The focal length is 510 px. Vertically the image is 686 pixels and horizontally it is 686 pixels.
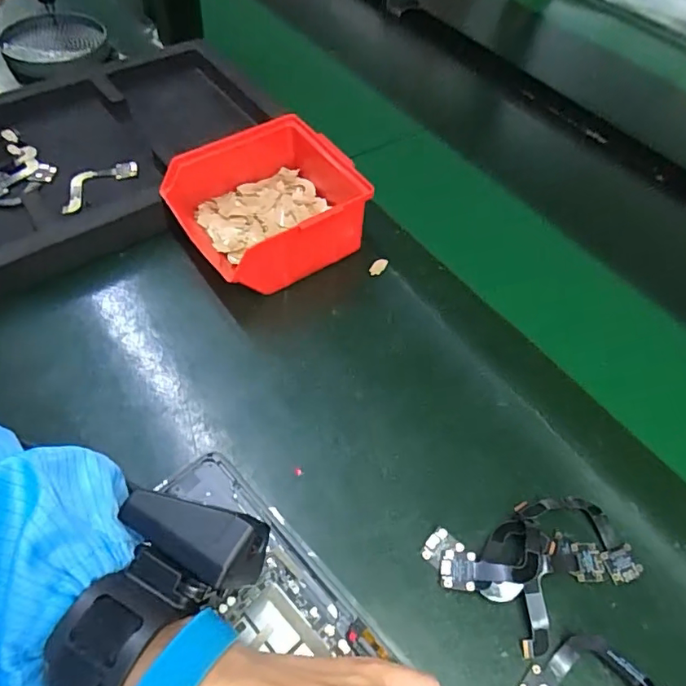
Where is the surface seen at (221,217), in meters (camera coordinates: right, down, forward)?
(-0.104, -0.107, 0.434)

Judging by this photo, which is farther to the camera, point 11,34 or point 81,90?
point 11,34

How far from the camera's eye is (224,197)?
0.450 metres

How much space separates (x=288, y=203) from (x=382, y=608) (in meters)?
0.324

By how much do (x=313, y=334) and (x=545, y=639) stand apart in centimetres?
24.6

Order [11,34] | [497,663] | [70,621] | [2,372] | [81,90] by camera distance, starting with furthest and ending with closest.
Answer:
[11,34]
[81,90]
[2,372]
[497,663]
[70,621]

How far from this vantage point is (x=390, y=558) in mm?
308

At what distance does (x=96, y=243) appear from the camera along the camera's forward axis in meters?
0.412

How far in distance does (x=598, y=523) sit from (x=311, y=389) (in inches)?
8.08

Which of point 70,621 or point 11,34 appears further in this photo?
point 11,34

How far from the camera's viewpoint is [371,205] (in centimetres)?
50.0

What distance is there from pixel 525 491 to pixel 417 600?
3.89 inches

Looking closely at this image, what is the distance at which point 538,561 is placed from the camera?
29.8 cm

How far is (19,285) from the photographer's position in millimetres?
392

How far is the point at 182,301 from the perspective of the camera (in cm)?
40.3

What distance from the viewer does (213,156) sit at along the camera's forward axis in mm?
420

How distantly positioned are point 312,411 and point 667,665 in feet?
0.828

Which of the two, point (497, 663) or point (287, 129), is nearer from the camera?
point (497, 663)

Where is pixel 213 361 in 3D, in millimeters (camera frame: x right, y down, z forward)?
(-95, 13, 376)

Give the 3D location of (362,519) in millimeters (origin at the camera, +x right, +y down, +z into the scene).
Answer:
(12, 110, 320)

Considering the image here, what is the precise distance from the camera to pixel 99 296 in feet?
1.315

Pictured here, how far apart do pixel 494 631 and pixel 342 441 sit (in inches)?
5.56

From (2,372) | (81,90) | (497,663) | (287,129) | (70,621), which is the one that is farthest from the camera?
(81,90)
